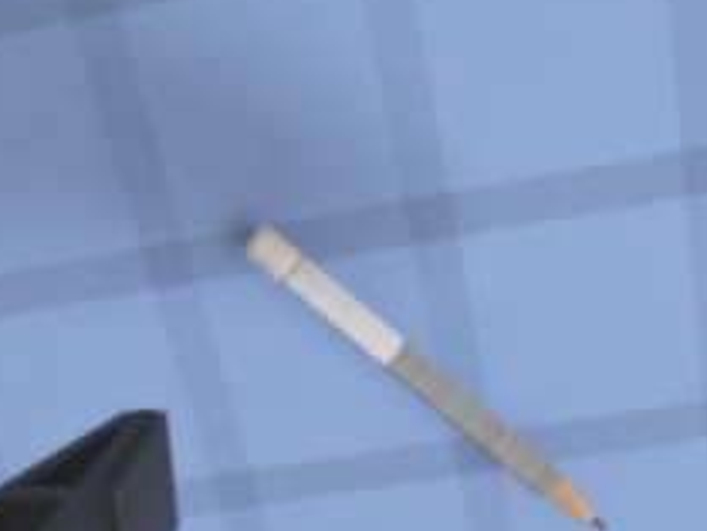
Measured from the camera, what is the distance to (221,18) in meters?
0.17

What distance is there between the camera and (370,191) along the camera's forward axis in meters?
0.18

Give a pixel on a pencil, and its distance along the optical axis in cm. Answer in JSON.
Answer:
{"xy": [414, 370], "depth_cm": 18.6}

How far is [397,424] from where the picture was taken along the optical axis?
19.8 centimetres

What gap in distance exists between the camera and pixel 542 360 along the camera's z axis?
19.1 centimetres

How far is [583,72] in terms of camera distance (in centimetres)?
17.1
